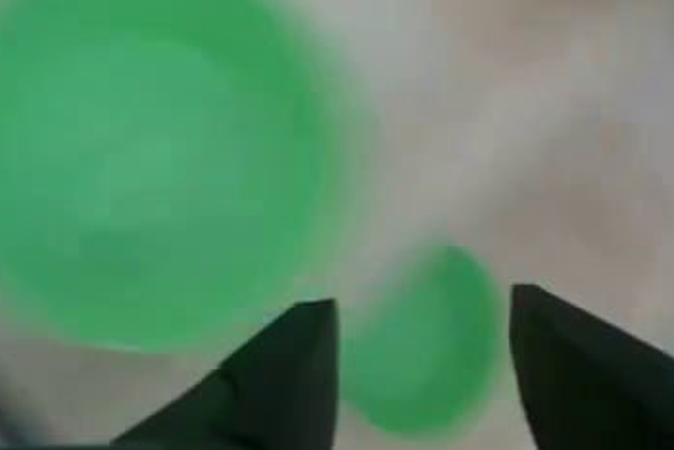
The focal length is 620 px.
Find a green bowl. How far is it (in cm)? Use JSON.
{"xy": [421, 354], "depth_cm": 40.3}
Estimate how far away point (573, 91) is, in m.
0.486
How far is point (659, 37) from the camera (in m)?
0.530
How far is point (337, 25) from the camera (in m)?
0.418
